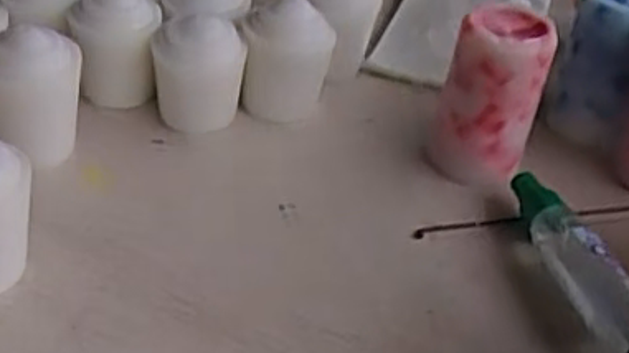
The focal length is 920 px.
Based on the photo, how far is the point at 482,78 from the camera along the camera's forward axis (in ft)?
1.684

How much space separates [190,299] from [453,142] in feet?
0.620

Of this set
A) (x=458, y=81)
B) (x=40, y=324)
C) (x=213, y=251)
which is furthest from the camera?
(x=458, y=81)

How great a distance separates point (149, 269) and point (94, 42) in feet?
0.487

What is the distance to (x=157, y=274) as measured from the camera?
0.453 m

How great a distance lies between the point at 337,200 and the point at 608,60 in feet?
0.596

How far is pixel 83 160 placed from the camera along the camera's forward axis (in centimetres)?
51.4

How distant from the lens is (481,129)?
1.743ft

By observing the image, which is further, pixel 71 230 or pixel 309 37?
pixel 309 37

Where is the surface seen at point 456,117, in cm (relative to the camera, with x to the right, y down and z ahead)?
(7.9, -3.4, 53.7)

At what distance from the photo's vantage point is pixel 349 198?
1.734 feet

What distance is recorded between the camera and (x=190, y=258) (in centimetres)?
46.7

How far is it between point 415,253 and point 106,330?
0.171 m

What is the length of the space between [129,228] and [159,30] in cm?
13.6

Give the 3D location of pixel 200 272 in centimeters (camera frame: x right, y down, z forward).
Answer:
(-5.7, 4.8, 45.8)

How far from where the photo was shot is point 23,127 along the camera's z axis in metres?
0.498

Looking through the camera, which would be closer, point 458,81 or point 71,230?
point 71,230

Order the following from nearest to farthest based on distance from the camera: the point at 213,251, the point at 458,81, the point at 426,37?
the point at 213,251, the point at 458,81, the point at 426,37

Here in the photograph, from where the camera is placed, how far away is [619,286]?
459 millimetres

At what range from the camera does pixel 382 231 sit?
1.672 ft

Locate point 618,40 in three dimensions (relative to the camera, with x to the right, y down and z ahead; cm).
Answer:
(17.3, -7.9, 55.5)

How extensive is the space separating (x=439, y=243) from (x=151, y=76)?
20.0 cm

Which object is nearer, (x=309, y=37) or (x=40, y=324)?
(x=40, y=324)
